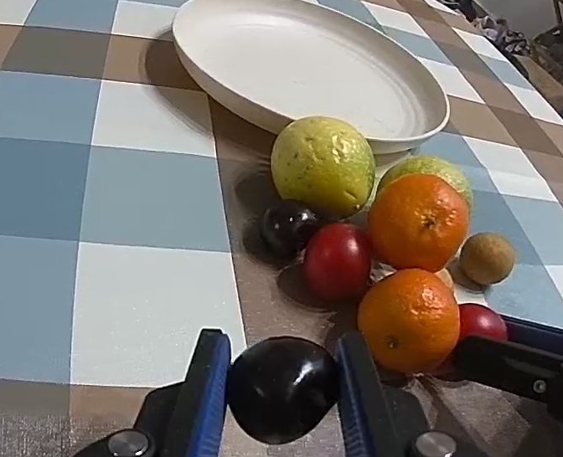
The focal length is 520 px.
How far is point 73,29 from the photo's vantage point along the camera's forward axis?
1.056 feet

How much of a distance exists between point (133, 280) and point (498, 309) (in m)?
0.18

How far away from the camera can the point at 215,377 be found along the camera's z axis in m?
0.11

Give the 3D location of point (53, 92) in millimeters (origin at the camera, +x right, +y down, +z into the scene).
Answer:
(-131, -77, 268)

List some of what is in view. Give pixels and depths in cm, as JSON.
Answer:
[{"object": "dark plum", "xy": [285, 392], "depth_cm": 11.1}]

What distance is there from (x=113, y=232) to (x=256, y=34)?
9.04 inches

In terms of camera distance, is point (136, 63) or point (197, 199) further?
point (136, 63)

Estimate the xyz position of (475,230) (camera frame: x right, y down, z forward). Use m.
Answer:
(0.116, 0.002, 0.295)

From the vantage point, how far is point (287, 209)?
226 mm

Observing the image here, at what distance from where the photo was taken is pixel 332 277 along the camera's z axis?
209mm

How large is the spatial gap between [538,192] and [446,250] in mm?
207

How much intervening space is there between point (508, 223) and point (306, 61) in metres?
0.19

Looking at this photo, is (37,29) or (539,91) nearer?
(37,29)

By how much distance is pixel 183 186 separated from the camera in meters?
0.25

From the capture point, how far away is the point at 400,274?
195 millimetres

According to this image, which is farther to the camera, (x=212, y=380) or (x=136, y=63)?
(x=136, y=63)

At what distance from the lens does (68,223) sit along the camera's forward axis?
209 mm

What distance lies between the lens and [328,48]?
0.40 metres
